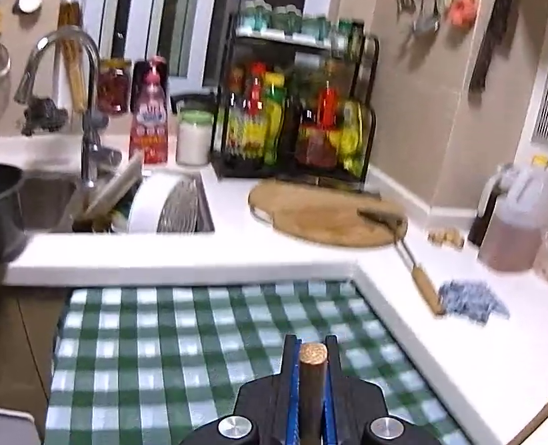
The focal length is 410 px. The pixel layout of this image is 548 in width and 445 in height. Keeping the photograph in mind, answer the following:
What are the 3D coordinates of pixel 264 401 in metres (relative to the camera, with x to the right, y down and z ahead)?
(-0.003, 0.040, 0.087)

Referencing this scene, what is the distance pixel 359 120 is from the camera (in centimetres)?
105.0

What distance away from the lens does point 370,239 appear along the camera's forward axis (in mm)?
760

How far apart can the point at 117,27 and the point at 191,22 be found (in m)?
0.222

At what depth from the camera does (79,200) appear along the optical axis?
2.768ft

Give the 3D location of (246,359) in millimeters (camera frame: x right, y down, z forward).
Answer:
(-38, 179, 519)

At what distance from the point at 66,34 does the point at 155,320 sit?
0.632 metres

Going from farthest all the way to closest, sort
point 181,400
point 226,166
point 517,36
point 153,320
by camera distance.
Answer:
point 226,166
point 517,36
point 153,320
point 181,400

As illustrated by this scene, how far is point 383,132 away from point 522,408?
0.788 m

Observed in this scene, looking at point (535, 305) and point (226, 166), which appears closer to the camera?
point (535, 305)

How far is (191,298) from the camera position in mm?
629

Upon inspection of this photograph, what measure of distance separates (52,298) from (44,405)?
0.915ft

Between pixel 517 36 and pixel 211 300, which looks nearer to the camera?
pixel 211 300

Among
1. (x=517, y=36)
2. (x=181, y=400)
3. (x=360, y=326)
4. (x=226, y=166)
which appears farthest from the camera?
(x=226, y=166)

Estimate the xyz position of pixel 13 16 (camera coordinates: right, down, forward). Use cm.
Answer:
(-70.9, -55.4, 83.5)

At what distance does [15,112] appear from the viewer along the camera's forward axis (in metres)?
0.942

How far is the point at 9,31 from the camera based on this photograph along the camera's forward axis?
847 mm

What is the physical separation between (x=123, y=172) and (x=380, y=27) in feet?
2.565

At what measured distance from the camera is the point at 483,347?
50.6 cm

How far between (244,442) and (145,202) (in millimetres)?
710

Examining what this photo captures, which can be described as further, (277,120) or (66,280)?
(277,120)

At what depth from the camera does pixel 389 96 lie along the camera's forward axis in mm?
999

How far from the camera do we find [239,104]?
3.224 feet
